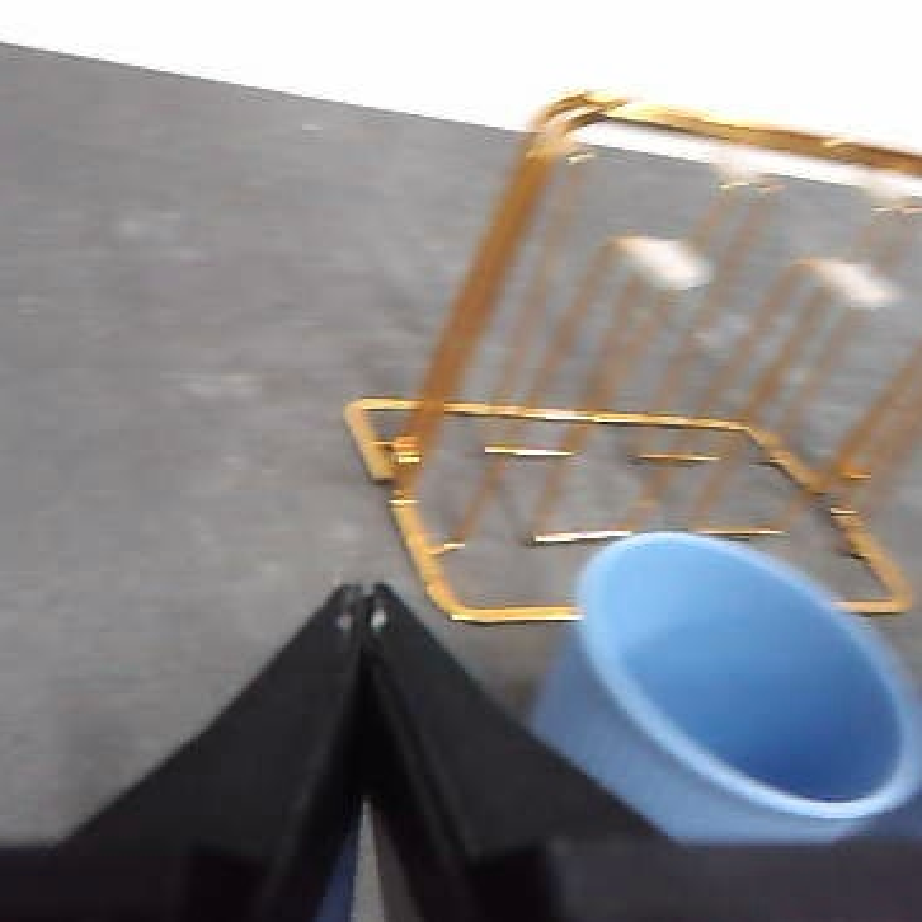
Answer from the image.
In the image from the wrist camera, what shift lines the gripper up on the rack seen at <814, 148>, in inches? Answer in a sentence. Aiming the tool tip at the rack seen at <814, 148> without moving forward requires 6.1 in right and 0.4 in up.
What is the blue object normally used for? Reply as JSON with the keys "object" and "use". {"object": "cup", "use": "holding drinks"}
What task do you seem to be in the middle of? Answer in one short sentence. I seem to be handling a cup near a wire rack, perhaps to hang it there.
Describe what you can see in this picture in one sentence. A black gripper points toward a gold-coloured wire rack on a grey surface, with a light blue cup in front of the rack at the right.
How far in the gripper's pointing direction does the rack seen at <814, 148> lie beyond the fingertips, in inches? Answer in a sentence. Depth-wise, along the approach, the rack seen at <814, 148> lies in front of the fingers by 11.4 in.
